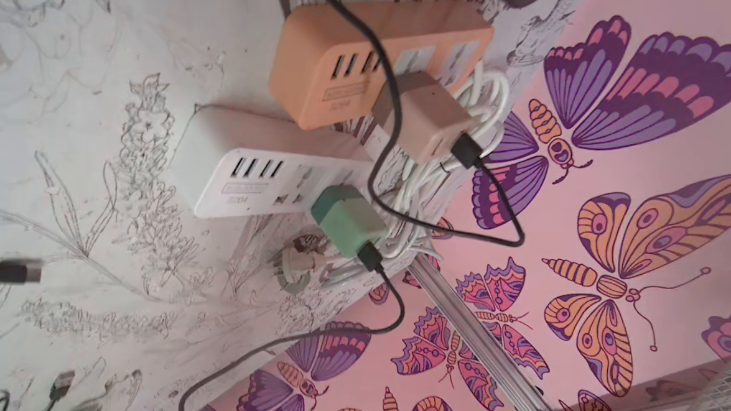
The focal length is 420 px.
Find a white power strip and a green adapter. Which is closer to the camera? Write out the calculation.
White power strip: at (246, 178), depth ≈ 23.7 cm
Green adapter: at (346, 220), depth ≈ 29.9 cm
Comparison: 23.7 < 29.9
Closer to the camera: white power strip
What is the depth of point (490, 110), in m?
0.414
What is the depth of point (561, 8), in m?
0.397
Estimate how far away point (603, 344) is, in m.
0.626
